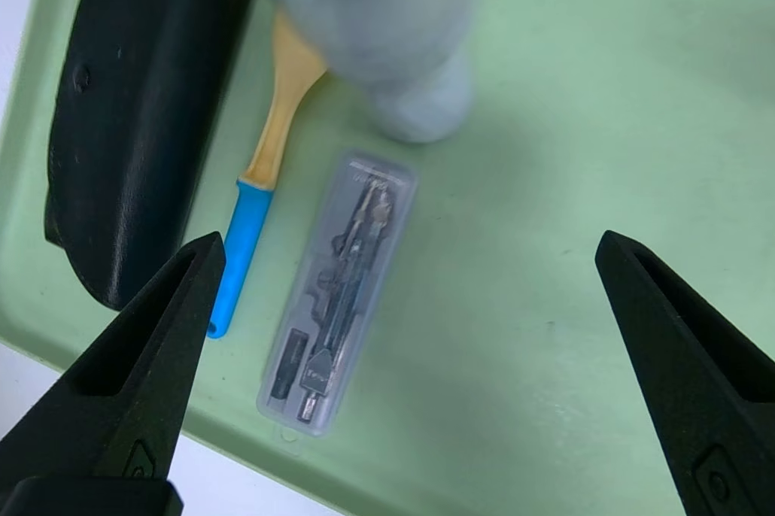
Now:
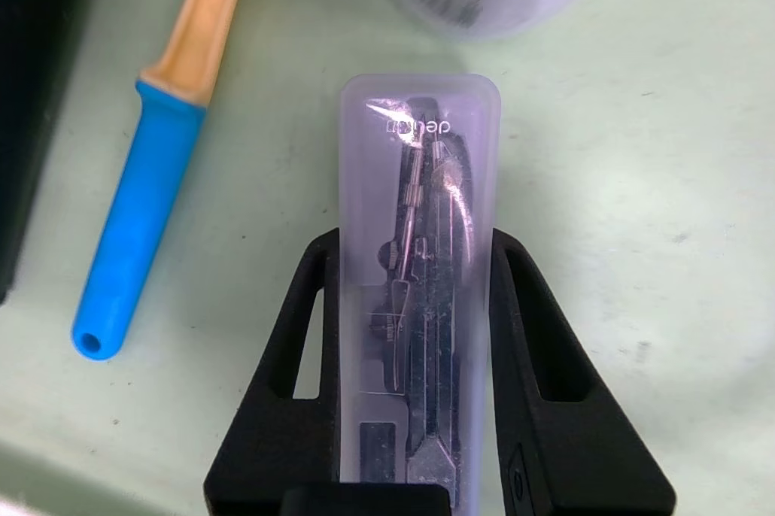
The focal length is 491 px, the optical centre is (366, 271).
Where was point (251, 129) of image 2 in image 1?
[299, 200]
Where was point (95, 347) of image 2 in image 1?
[213, 330]
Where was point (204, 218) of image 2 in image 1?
[273, 253]
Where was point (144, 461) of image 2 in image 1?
[240, 403]
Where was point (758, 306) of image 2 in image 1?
hidden
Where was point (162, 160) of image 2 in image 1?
[249, 222]
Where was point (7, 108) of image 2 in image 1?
[173, 200]
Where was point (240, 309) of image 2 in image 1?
[295, 307]
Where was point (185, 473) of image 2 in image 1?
[264, 411]
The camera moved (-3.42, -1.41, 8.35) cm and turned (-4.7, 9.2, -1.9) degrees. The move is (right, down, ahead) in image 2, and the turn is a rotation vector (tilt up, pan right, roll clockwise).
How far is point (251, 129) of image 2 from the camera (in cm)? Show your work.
In image 1: (299, 200)
Lens distortion: small
Without the rotation = (299, 200) rotated by (4.7, -9.2, 1.9) degrees = (218, 151)
Parallax in x = 218 − 251 = -33 px
Pixels from centre = 218 − 366 = -148 px
Depth = (focal length × move right − pixels from centre × move ahead) / parallax = (491 × (-3.42) − (-148) × 8.35) / (-33) = (-1679.22 − (-1235.8)) / (-33) = -443.42 / (-33) = 13.4 cm
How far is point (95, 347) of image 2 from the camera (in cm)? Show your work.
In image 1: (213, 330)
Lens distortion: small
Without the rotation = (213, 330) rotated by (4.7, -9.2, 1.9) degrees = (121, 285)
Parallax in y = 285 − 347 = -62 px
Pixels from centre = 285 − 271 = 14 px
Depth = (focal length × move down − pixels from centre × move ahead) / parallax = (491 × (-1.41) − 14 × 8.35) / (-62) = (-692.31 − 116.9) / (-62) = -809.21 / (-62) = 13.1 cm
